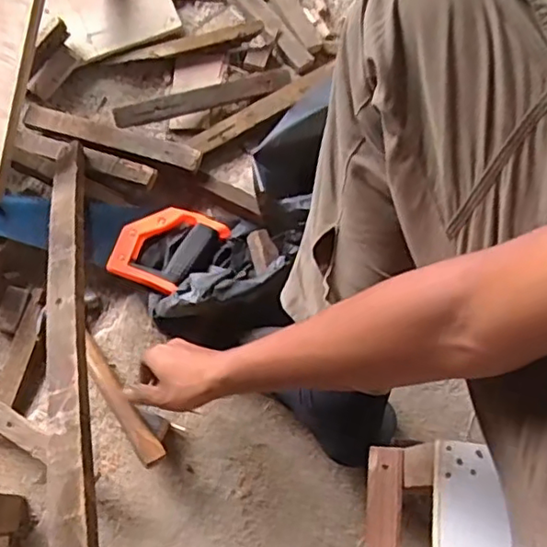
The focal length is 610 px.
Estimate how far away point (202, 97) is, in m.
0.856
